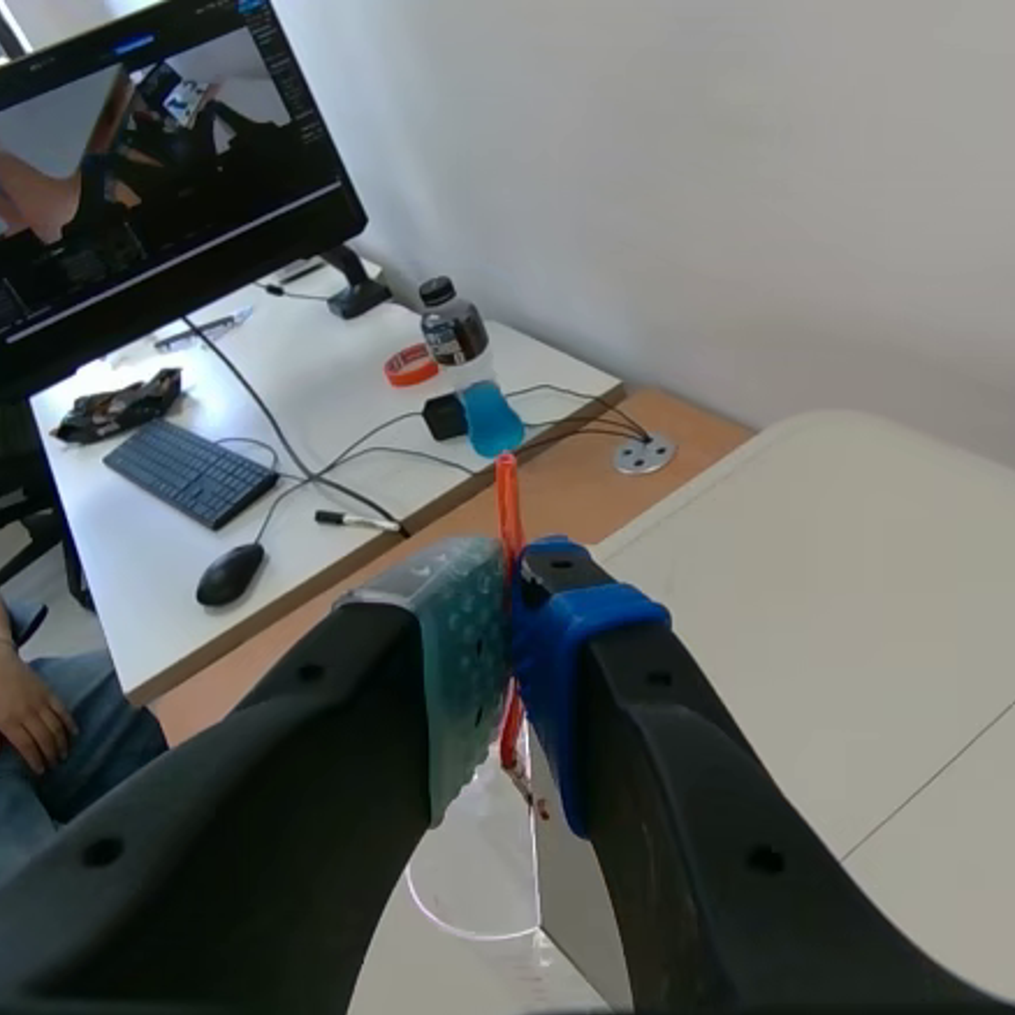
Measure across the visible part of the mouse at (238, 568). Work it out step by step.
True span ≈ 9.6 cm
Endpoints: (203, 603), (261, 546)
Apparent span = sqrt((261 - 203)^2 + (603 - 546)^2) = 81 px
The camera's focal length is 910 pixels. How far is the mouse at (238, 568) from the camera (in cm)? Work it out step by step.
Depth = focal length * true span / apparent span = 910 * 9.6 / 81 = 107.9 cm
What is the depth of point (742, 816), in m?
0.07
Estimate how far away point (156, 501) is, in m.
1.31
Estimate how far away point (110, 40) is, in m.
1.17
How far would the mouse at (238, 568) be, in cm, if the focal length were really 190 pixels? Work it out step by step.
Depth = focal length * true span / apparent span = 190 * 9.6 / 81 = 22.5 cm
